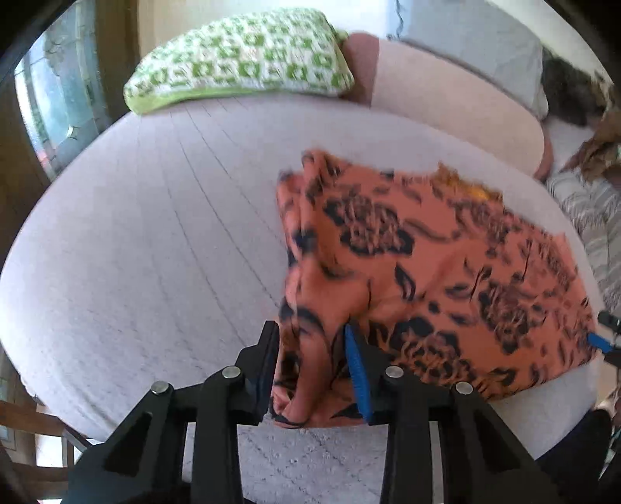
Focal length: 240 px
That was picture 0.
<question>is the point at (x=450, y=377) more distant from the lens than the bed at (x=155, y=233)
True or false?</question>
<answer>False.</answer>
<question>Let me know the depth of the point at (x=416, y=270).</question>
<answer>Approximately 16.7 cm.</answer>
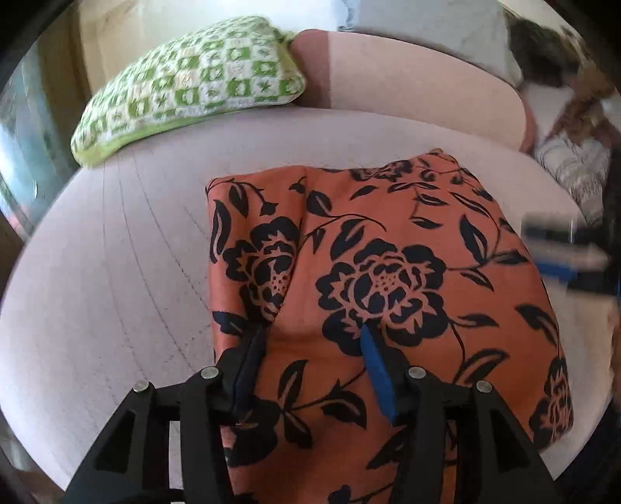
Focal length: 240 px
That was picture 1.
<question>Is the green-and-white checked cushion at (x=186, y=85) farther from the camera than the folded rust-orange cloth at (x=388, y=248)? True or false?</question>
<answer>True.</answer>
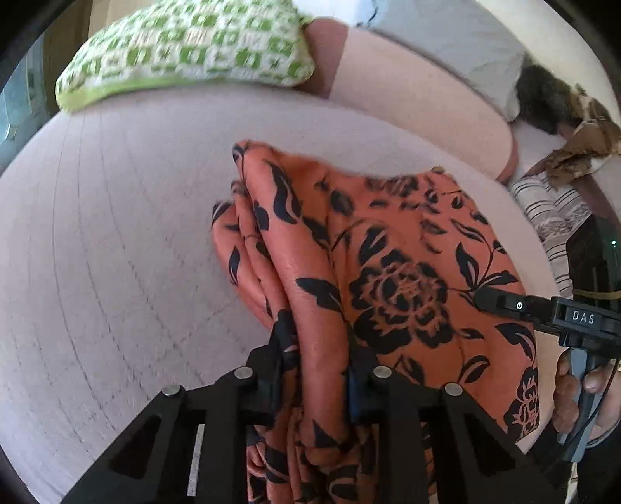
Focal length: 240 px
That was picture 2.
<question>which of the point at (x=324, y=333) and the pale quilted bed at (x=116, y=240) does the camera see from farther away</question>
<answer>The pale quilted bed at (x=116, y=240).</answer>
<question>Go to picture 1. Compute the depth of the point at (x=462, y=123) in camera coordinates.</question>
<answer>Approximately 46.9 cm.</answer>
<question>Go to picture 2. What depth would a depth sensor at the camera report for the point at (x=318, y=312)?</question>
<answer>Approximately 9.1 cm.</answer>
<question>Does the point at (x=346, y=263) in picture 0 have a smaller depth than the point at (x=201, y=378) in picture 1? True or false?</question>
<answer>False.</answer>
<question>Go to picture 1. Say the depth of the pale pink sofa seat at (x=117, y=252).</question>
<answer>Approximately 18.1 cm.</answer>
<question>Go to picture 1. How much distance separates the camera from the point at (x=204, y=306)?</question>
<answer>Approximately 15.1 cm.</answer>
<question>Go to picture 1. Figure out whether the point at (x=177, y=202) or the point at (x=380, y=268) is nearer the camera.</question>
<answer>The point at (x=380, y=268).</answer>
